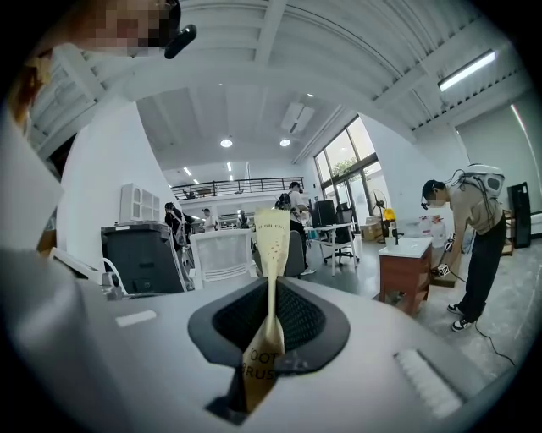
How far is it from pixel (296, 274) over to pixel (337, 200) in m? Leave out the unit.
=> 4.90
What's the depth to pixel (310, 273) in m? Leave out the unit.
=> 2.00
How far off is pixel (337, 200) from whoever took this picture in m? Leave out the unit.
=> 5.09
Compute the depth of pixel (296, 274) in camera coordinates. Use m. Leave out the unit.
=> 1.05
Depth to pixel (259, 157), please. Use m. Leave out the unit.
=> 6.37
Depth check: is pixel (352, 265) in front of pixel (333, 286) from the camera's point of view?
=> Nope.
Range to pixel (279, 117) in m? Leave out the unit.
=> 4.58
